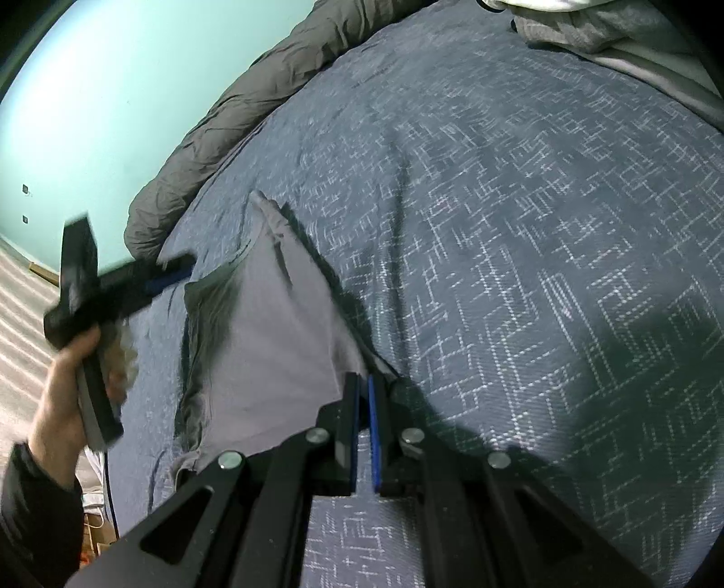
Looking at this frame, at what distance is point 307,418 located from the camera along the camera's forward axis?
0.14m

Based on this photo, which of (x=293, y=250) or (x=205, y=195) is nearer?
(x=293, y=250)

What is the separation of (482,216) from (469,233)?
0.01m

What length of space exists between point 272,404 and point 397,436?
109 millimetres

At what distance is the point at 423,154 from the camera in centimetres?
17.0

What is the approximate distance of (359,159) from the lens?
219 millimetres

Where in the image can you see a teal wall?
[113,104]

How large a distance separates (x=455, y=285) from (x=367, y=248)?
6.7 centimetres

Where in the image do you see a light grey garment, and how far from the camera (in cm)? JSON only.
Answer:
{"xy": [272, 344], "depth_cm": 18.4}

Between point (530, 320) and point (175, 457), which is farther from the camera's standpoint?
point (175, 457)

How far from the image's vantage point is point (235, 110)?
0.63 metres

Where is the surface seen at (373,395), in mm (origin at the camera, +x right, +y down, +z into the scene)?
(4, 32, 103)

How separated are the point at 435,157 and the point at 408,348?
0.421ft

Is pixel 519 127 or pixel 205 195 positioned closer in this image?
pixel 519 127

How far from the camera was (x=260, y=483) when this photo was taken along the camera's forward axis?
0.06 m

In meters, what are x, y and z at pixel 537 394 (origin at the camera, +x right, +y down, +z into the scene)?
(0.059, 0.028, 0.078)

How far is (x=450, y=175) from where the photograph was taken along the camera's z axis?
5.84 inches

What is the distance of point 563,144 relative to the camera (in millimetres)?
100

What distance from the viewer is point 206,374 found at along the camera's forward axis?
23.3 centimetres

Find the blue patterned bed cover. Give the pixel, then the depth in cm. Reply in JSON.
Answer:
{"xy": [521, 253], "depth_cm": 10.4}
